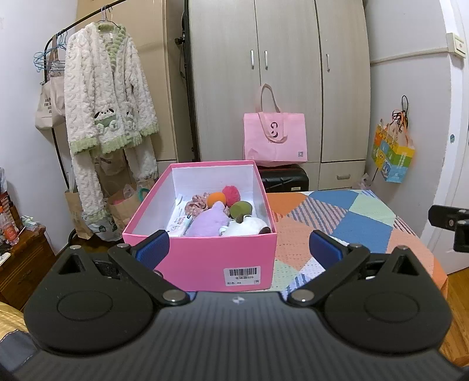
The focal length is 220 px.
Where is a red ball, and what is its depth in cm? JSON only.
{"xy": [230, 191], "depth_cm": 49.6}
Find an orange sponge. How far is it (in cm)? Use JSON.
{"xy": [217, 196], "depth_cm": 46.3}
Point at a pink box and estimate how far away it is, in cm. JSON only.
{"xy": [198, 263], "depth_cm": 26.8}
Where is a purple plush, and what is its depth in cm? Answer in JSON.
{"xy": [207, 224], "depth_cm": 36.9}
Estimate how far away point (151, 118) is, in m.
1.07
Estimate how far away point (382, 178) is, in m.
1.08
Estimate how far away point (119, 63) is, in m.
0.85
